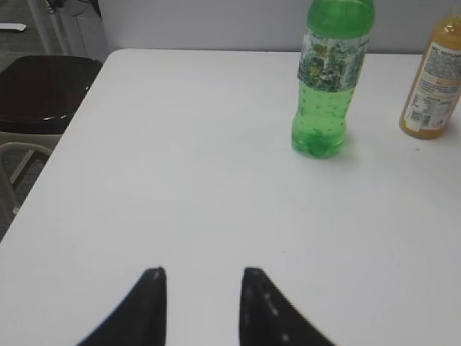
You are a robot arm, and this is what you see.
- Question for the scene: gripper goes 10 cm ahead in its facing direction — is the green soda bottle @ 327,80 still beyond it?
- yes
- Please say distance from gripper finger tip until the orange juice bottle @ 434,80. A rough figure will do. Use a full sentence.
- Right now, the orange juice bottle @ 434,80 is 17 in from the gripper tips.
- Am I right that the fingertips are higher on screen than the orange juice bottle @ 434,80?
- No.
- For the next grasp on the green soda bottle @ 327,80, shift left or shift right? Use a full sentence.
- The lateral correction needed for the green soda bottle @ 327,80 is to the right.
